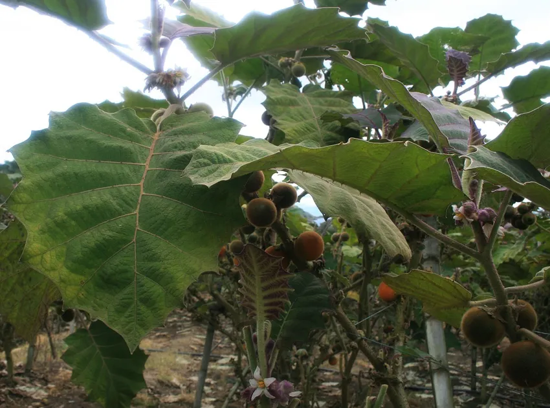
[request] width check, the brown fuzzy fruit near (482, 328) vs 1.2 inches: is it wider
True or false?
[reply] True
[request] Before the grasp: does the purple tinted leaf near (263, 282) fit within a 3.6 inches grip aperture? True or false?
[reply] True
